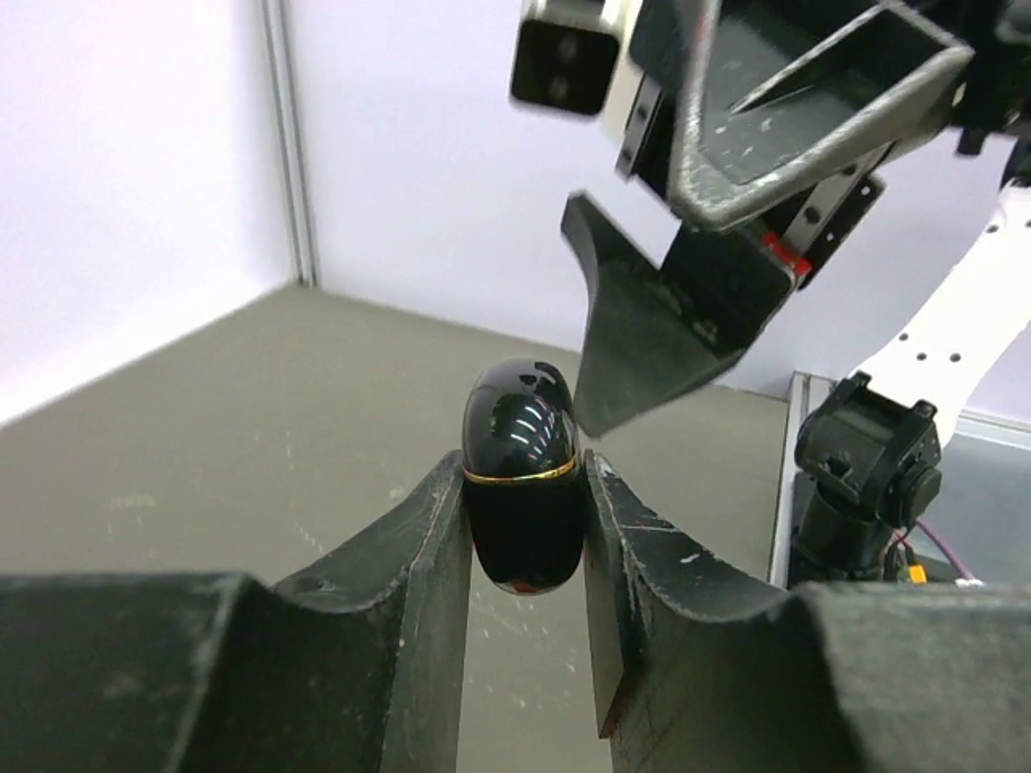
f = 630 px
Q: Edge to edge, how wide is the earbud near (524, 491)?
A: 23 millimeters
